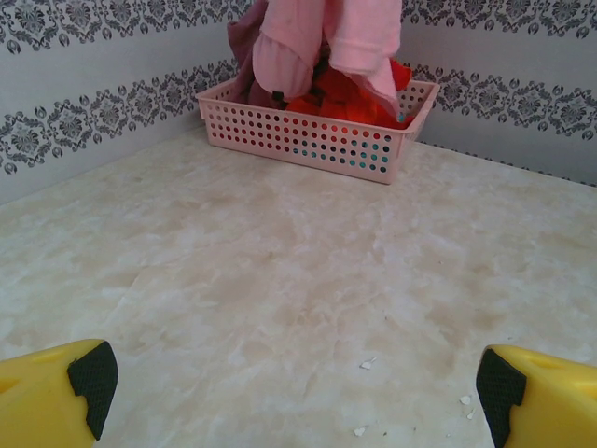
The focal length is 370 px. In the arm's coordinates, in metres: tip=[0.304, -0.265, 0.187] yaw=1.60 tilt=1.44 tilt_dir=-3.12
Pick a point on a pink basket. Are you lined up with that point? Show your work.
Pink basket: pixel (349, 148)
Spot straight below the gripper: below the picture
Gap right in the picture: about 0.075 m
Gap up in the picture: about 0.418 m
Picture right, in the arm's axes = (cos(yaw), sin(yaw)) = (cos(1.60), sin(1.60)) = (-0.029, 1.000)
Picture up, in the arm's axes = (-sin(yaw), cos(yaw)) = (-1.000, -0.029)
Move = gap right * picture right + gap up * picture up = 0.075 * (-0.029, 1.000) + 0.418 * (-1.000, -0.029) = (-0.420, 0.063) m
New position = tip + move = (0.304, -0.265) + (-0.420, 0.063) = (-0.116, -0.202) m
Length of the move = sqrt((-0.420)^2 + 0.063^2) = 0.425 m
Lined up (within 0.02 m)? 0.425 >= 0.02, so no
